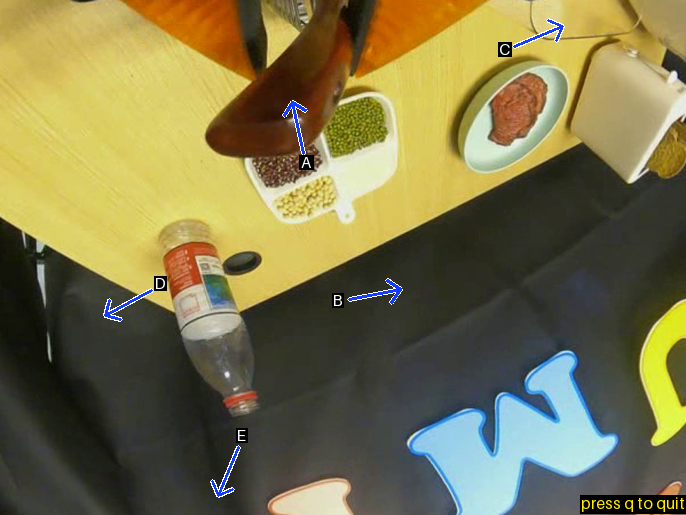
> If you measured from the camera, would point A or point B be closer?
Point A
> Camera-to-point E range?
51.8 cm
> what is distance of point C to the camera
31.9 cm
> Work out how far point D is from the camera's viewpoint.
56.8 cm
